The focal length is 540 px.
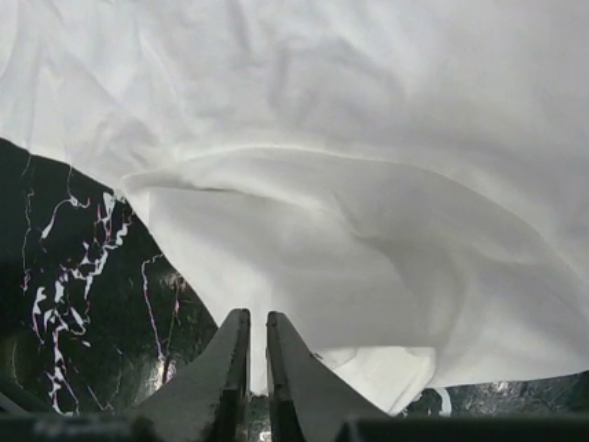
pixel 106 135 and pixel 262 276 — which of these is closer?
pixel 262 276

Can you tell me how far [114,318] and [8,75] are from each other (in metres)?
0.149

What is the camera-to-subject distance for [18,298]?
33.5cm

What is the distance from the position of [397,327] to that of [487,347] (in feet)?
0.107

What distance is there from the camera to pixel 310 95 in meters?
0.220

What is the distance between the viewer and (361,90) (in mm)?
210

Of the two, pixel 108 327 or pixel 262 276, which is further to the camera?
pixel 108 327

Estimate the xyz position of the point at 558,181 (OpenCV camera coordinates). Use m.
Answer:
(0.088, -0.013, 0.185)

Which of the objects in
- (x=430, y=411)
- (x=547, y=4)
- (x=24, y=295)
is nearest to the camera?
(x=547, y=4)

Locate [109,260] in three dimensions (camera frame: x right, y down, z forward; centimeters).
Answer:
(-10.2, 2.2, 29.1)

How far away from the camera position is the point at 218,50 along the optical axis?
235 millimetres

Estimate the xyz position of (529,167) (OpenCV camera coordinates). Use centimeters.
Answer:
(7.9, -1.8, 18.8)

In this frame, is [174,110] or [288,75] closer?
[288,75]

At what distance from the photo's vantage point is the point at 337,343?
0.681ft

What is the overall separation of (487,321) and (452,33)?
3.99 inches

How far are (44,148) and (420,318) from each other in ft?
0.712

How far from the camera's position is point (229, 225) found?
22.2cm

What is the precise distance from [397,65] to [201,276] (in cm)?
11.3

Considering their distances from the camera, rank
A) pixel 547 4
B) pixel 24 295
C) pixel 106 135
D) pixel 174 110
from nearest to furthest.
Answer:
1. pixel 547 4
2. pixel 174 110
3. pixel 106 135
4. pixel 24 295

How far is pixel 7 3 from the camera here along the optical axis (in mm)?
289

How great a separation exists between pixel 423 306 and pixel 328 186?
0.190 ft

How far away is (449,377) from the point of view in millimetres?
199

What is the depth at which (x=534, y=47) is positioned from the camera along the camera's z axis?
0.597 feet
